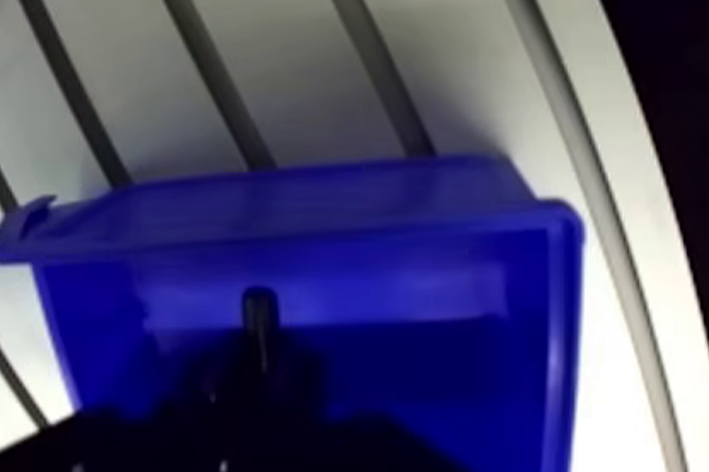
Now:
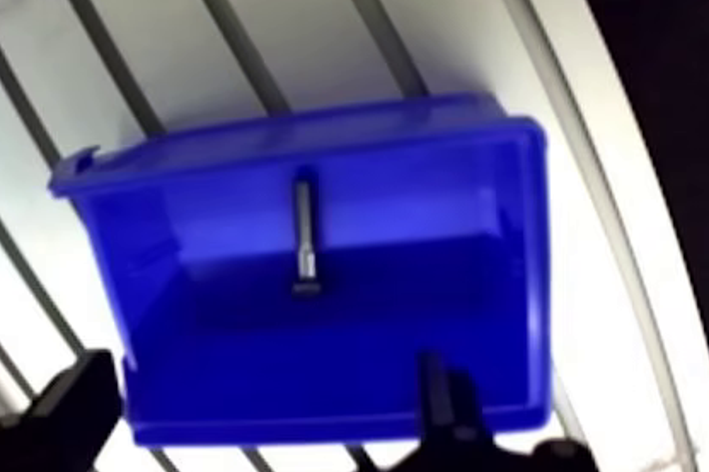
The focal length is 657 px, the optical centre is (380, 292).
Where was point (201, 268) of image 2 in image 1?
[170, 339]
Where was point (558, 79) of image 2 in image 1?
[584, 141]
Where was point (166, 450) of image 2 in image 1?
out of view
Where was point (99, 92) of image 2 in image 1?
[59, 132]
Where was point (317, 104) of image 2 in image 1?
[305, 160]
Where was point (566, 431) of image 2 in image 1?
out of view
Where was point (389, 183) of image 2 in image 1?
[384, 254]
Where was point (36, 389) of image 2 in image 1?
out of view
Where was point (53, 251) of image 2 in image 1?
[7, 305]
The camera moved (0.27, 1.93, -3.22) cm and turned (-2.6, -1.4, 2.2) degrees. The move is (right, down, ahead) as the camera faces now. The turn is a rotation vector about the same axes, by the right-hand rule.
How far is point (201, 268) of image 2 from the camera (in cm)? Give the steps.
Same point in image 1: (170, 339)
Lens distortion: too large to triangulate
Depth: about 27.4 cm
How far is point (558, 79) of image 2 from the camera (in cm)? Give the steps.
Same point in image 1: (584, 141)
Lens distortion: too large to triangulate
Depth: about 23.5 cm
